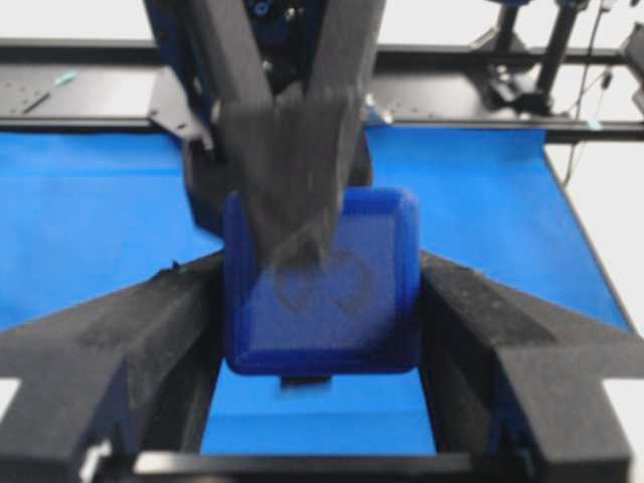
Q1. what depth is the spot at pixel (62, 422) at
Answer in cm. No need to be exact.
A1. 8 cm

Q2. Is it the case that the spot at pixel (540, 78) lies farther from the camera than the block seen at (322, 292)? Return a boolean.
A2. True

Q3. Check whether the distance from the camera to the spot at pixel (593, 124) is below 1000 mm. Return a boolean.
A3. True

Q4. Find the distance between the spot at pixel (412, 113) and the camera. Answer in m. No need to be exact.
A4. 0.71 m

